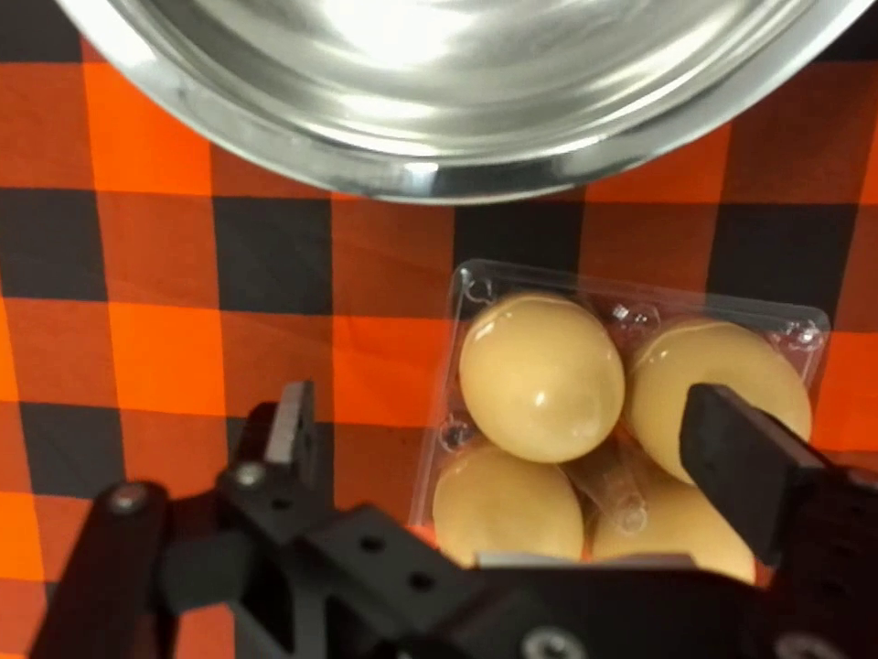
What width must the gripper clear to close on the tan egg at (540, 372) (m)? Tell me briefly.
Maybe 0.042 m.

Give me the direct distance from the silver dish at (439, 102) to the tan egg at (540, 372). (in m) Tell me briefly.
The distance is about 0.083 m.

